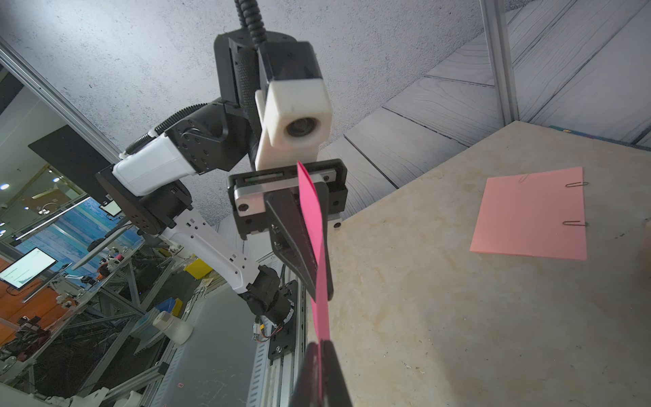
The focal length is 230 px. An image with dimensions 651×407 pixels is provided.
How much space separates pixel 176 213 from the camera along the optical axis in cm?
40.7

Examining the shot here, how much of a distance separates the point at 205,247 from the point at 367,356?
13.77 inches

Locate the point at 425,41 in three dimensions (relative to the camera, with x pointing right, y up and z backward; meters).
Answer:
(0.255, 0.400, -0.559)

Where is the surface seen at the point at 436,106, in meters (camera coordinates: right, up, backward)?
(0.315, 0.280, -0.625)

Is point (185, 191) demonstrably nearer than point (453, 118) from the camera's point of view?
Yes

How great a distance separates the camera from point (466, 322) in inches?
13.87

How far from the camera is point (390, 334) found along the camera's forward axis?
0.403m

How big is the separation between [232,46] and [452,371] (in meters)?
0.438

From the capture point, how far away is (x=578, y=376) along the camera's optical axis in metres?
0.255

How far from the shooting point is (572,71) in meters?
0.452

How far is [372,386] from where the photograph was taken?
0.362 meters

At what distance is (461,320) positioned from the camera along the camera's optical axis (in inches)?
14.09

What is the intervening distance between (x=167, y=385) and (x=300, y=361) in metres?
0.471

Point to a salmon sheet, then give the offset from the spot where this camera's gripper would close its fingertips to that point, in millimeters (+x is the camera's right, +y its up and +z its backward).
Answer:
(531, 214), offset (377, 54, -315)

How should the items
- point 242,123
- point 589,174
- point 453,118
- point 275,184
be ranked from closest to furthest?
point 275,184
point 242,123
point 589,174
point 453,118

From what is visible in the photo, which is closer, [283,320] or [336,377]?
[336,377]

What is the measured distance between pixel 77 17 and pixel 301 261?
0.763 m

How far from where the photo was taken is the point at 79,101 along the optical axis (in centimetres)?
58.1
